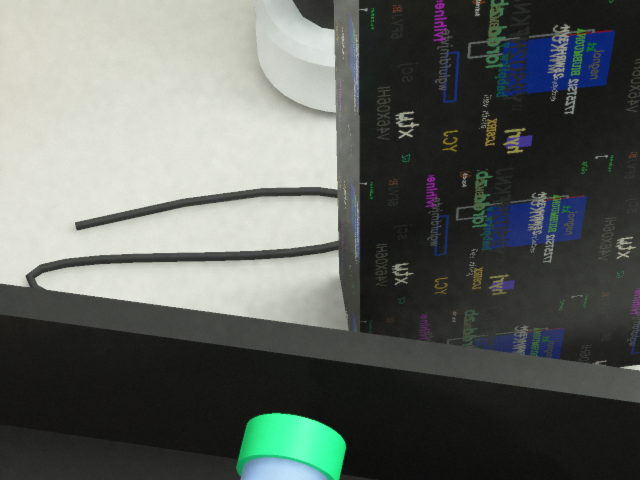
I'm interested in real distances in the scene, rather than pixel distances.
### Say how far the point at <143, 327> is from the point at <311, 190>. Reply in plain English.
Around 0.142 m.

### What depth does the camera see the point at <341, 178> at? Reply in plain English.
Depth: 0.574 m.

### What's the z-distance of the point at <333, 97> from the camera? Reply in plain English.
Roughly 0.675 m.

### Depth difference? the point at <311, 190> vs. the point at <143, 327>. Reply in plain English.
Depth difference is 0.124 m.

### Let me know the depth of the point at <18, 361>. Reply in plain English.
It's 0.561 m away.

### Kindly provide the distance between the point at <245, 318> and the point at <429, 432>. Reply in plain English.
0.072 m or so.

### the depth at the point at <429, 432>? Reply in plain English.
Roughly 0.551 m.

